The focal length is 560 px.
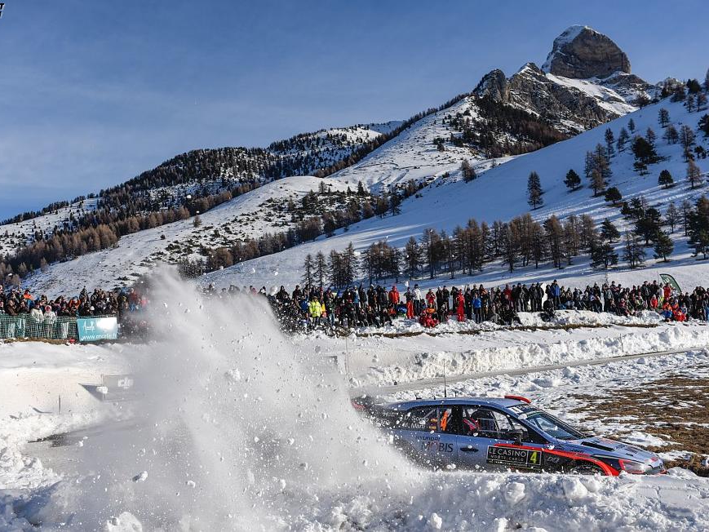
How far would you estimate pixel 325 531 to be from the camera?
21.4ft

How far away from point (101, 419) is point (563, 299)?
25142mm

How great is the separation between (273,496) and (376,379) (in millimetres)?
12751

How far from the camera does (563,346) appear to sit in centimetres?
2440

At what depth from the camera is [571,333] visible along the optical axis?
27945 millimetres

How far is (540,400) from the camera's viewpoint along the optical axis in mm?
15486

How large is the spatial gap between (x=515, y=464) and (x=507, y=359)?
15.4 meters

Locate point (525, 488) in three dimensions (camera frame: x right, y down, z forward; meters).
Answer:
(1.98, 2.58, 6.56)

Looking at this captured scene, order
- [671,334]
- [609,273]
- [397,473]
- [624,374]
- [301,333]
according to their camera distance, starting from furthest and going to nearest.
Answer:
1. [609,273]
2. [671,334]
3. [301,333]
4. [624,374]
5. [397,473]

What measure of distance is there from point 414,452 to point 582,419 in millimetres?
5782

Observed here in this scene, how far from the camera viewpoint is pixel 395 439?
8964mm

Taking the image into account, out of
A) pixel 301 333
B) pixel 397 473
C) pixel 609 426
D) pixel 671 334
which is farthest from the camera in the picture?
pixel 671 334

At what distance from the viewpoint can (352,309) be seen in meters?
24.8

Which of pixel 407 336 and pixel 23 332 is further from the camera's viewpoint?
pixel 407 336

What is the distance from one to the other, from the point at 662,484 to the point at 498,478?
185cm

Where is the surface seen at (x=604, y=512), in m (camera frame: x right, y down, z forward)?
(2.64, 2.60, 5.98)

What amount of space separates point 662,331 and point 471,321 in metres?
9.45

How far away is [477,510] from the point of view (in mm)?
6573

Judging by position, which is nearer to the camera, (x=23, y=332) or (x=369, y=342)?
(x=23, y=332)

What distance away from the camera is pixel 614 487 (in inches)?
253

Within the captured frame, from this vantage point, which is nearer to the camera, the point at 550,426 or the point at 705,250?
the point at 550,426

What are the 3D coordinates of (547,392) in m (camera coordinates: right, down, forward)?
(5.72, 3.73, 16.72)

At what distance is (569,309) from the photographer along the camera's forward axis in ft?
103
